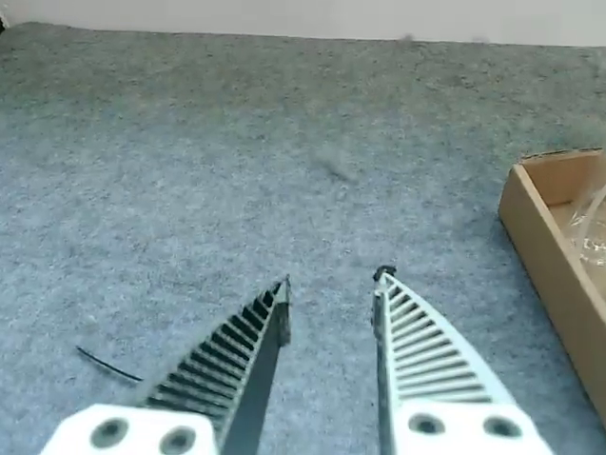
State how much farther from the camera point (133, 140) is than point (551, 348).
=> Around 132 mm
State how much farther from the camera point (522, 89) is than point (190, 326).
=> Around 110 mm
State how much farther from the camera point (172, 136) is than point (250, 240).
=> Around 73 mm
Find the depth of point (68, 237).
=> Around 286 mm
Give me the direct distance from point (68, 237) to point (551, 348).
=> Around 292 mm
